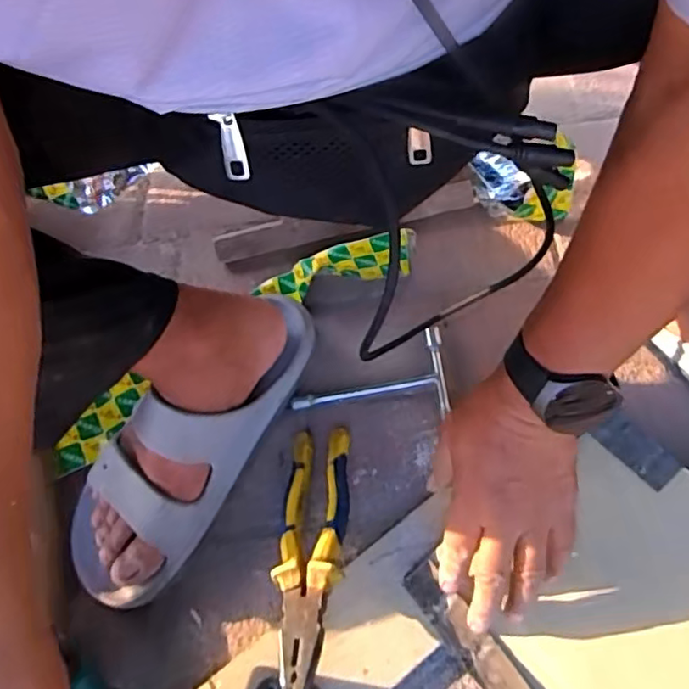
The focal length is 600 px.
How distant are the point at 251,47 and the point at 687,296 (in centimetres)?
24.3

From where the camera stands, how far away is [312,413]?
563mm

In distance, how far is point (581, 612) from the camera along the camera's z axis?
17.44 inches

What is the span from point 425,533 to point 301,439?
129 mm

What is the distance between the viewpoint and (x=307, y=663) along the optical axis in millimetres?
430

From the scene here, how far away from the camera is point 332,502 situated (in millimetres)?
495

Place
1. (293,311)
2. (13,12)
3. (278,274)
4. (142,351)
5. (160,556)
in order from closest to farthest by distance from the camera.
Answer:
(13,12), (142,351), (160,556), (293,311), (278,274)

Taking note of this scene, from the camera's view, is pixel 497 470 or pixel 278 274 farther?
pixel 278 274

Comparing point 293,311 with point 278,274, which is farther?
point 278,274

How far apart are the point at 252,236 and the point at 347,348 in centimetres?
15.3

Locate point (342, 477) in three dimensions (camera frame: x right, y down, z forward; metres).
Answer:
(0.000, 0.105, 0.512)

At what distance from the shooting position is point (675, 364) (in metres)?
0.52

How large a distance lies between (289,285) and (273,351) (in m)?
0.10

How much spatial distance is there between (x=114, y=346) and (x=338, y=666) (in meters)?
0.28

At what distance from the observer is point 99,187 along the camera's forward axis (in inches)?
26.19

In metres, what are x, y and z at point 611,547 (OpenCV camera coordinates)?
(0.199, 0.147, 0.452)

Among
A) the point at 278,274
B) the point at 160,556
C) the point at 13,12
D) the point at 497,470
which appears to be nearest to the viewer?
the point at 13,12

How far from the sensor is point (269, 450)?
1.833 feet

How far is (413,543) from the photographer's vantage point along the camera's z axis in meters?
0.50

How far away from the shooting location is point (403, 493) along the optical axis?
0.53 metres

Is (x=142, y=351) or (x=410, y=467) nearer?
(x=142, y=351)

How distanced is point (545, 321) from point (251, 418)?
0.27m

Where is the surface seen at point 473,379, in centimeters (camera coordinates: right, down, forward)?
(12.1, 3.0, 55.5)
